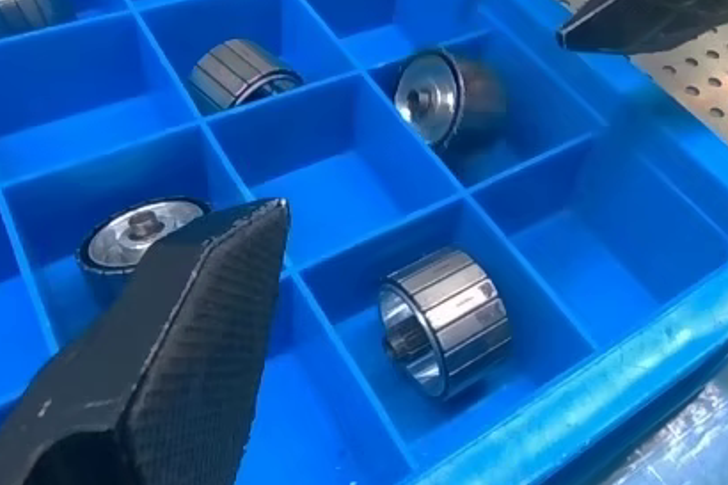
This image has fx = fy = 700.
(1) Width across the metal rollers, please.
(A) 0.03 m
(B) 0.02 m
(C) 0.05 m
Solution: A
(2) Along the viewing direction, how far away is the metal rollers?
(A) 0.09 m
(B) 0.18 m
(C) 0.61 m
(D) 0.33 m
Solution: B
